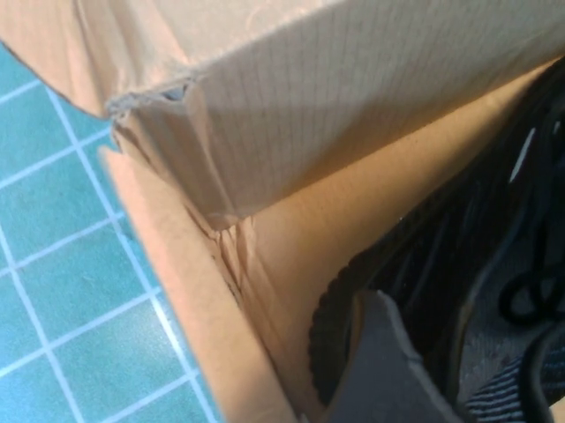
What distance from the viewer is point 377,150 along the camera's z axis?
241mm

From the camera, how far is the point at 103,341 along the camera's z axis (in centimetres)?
23.1

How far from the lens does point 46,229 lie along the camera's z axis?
24.3cm

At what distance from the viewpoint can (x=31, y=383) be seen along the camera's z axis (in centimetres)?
22.8

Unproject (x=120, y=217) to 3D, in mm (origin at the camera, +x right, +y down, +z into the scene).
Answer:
(-72, -1, 244)

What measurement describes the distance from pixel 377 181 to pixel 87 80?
148 millimetres

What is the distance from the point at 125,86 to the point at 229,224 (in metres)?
0.124

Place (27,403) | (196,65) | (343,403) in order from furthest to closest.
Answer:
1. (27,403)
2. (196,65)
3. (343,403)

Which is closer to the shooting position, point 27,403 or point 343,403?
point 343,403

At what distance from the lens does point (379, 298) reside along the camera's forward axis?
10.6 cm

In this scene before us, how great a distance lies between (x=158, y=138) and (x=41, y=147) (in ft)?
0.487

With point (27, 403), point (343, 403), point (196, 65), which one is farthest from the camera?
point (27, 403)

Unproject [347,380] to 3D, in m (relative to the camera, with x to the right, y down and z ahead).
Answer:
(0.009, 0.022, 0.074)

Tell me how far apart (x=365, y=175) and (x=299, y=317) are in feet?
0.228

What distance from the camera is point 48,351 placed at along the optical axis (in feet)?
0.758

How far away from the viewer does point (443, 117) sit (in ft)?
0.795

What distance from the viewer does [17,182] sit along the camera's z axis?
24.9cm

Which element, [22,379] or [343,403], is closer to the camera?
[343,403]

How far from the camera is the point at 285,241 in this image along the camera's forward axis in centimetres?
23.3

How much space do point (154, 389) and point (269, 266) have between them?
7.1 centimetres

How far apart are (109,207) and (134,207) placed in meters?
0.145

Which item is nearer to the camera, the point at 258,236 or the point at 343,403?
the point at 343,403

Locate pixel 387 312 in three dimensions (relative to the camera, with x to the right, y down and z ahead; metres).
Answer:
(0.020, 0.017, 0.098)
